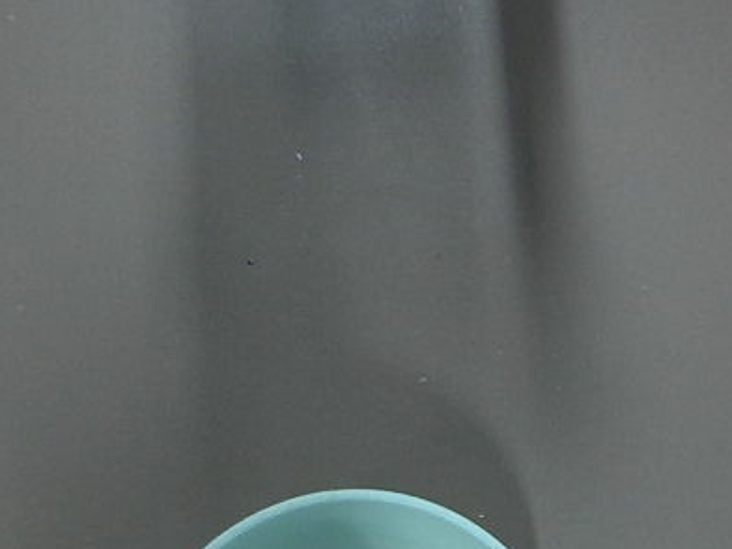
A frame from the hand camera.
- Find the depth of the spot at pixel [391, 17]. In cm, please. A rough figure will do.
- 34 centimeters
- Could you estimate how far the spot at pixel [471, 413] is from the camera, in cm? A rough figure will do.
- 32 centimeters
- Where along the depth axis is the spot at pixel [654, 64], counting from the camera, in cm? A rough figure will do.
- 33 centimeters
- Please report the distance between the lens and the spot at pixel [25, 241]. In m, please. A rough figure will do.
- 0.33 meters
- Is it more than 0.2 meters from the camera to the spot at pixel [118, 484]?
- Yep
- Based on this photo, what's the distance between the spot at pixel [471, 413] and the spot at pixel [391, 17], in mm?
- 156 millimeters
